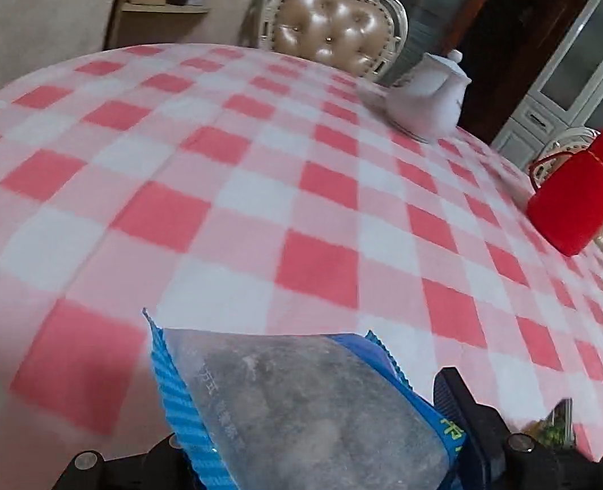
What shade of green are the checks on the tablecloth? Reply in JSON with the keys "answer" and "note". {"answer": null, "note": "The checks on the tablecloth are not green; they are red, pink and white."}
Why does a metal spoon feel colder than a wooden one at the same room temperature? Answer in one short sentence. Metal conducts heat away from your hand faster than wood does.
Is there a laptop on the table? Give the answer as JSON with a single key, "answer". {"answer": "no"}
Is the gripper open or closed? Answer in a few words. Partly open, around a packet.
Of the blue-edged snack bag at (x=298, y=451) and the spot at pixel (x=523, y=379), which sits deeper in the scene? the spot at pixel (x=523, y=379)
